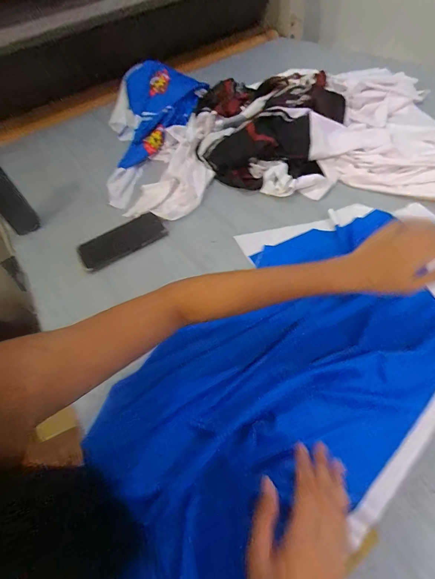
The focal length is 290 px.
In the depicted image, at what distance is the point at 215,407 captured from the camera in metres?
0.374

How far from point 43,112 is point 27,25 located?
31.3 centimetres

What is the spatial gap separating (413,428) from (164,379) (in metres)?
0.305

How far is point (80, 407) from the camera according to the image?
417 millimetres

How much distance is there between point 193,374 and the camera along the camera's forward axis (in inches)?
15.80

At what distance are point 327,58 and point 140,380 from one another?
163.0 centimetres

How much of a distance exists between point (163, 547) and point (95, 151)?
118.3 cm

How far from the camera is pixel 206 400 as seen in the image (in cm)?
38.0

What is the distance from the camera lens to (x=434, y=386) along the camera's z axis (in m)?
0.356

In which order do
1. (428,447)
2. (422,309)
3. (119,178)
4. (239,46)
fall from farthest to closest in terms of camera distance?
(239,46), (119,178), (422,309), (428,447)

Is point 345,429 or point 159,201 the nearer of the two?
point 345,429

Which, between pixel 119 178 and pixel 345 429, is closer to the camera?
pixel 345 429

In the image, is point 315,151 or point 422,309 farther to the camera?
point 315,151

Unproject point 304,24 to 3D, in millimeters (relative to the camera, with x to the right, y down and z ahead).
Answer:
(353, -1082, 1194)

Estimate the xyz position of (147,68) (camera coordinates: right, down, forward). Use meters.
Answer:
(-0.202, -0.636, 0.840)

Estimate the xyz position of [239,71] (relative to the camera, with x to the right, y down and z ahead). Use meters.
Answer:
(0.093, -0.918, 1.233)

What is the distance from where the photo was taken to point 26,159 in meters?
1.074

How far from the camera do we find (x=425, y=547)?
27.6 centimetres

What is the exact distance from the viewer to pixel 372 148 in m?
0.608

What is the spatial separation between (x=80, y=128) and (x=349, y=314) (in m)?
1.084

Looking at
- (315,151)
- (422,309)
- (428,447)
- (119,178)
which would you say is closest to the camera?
(428,447)

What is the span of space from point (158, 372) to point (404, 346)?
1.068 feet

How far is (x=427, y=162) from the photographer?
552mm
